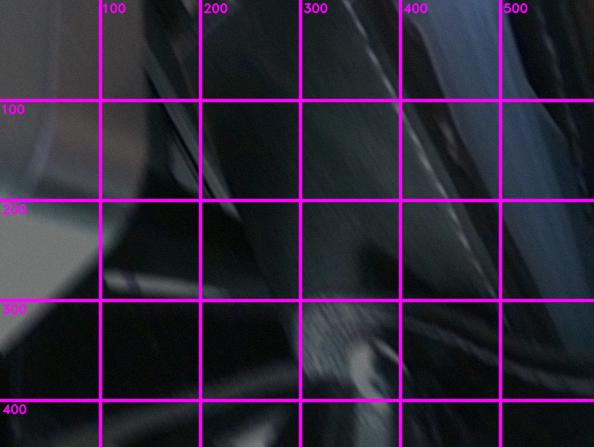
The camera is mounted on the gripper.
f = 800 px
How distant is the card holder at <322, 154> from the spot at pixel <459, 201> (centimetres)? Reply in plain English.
About 2.2 centimeters.

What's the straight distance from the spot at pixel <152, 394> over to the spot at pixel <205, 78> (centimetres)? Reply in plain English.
I'd say 4.8 centimeters.

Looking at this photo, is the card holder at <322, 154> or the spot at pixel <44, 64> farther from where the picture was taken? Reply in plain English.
The card holder at <322, 154> is further.

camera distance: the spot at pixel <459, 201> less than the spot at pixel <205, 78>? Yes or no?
yes

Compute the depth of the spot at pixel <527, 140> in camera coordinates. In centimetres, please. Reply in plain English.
Depth: 8.1 centimeters.

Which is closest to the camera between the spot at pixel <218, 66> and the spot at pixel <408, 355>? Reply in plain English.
The nearer one is the spot at pixel <408, 355>.

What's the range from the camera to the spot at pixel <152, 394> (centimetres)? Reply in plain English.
I'd say 12.4 centimeters.

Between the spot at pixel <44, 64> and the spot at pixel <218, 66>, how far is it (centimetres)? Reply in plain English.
Close to 4.4 centimeters.

